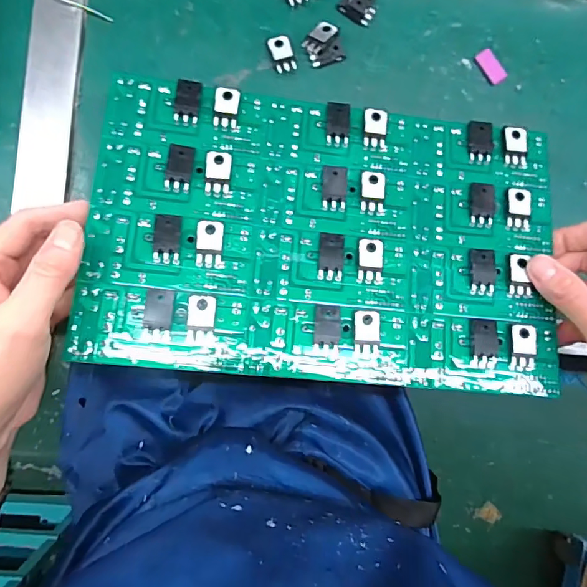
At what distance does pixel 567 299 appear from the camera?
0.251 meters

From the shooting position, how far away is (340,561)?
0.706 ft

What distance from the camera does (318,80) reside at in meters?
0.312

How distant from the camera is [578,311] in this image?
0.246m

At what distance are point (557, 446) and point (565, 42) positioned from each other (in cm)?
109.8

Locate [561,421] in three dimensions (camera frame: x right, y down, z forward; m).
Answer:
(0.684, 0.327, 1.123)

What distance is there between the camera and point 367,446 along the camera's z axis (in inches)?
15.38

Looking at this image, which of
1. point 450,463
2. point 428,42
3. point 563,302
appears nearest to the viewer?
point 563,302

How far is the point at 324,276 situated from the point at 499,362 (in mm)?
117

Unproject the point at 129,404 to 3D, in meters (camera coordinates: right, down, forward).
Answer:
(-0.141, 0.095, 0.378)

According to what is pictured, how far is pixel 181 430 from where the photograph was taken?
366 mm

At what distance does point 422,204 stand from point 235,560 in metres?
0.225

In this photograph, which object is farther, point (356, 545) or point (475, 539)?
point (475, 539)

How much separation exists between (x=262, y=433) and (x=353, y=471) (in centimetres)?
9.0

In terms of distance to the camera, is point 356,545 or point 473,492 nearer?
point 356,545

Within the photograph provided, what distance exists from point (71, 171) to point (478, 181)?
10.56 inches

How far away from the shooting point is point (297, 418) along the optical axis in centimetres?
37.7

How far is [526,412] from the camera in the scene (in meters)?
1.167

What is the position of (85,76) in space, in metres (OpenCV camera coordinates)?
(-0.139, -0.146, 0.294)

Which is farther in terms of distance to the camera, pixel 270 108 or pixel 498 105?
pixel 498 105

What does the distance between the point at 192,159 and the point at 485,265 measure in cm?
19.0

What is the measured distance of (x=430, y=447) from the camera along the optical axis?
1087 mm

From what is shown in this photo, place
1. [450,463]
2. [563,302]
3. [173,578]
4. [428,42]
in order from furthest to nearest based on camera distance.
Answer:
[450,463], [428,42], [563,302], [173,578]
